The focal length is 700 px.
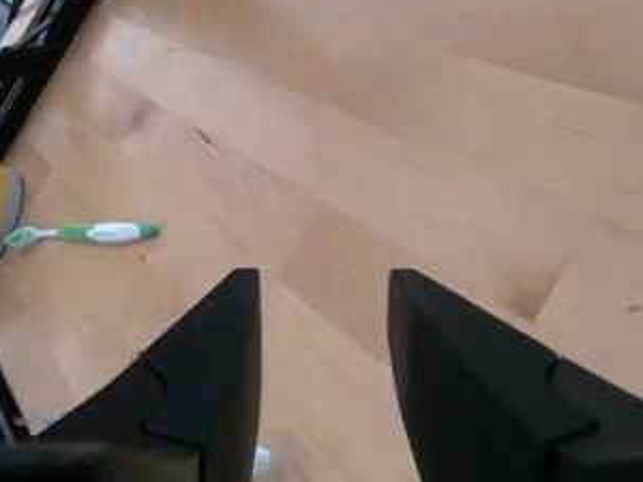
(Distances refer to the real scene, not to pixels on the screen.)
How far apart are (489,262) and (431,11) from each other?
0.144 m

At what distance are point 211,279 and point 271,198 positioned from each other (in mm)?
59

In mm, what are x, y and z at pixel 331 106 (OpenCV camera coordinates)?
(5, -75, 383)

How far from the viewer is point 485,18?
33.6cm

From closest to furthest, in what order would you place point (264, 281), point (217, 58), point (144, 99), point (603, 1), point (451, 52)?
point (603, 1) < point (451, 52) < point (264, 281) < point (217, 58) < point (144, 99)

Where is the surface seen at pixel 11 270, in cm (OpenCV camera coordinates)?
(-25.9, 2.5, 56.4)

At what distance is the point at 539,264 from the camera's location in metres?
0.280

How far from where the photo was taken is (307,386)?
331 mm

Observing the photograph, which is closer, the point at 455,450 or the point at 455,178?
the point at 455,450

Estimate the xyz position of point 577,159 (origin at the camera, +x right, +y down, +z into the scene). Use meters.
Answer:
(0.101, -0.033, 0.283)

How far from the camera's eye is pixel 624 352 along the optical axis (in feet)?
0.822

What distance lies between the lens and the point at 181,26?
52.1 centimetres

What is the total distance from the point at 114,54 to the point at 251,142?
0.771 feet

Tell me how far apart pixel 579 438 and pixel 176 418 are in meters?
0.035

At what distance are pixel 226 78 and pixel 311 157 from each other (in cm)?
11.7

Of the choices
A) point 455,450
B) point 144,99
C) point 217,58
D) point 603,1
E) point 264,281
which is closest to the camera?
point 455,450

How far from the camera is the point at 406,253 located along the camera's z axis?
1.051 ft

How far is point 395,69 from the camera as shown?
0.362 m

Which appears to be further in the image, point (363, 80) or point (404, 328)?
point (363, 80)

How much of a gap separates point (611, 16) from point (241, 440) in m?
0.275

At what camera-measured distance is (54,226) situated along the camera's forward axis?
539 mm

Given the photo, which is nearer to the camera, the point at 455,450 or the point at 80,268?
the point at 455,450

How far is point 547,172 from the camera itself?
0.948 feet
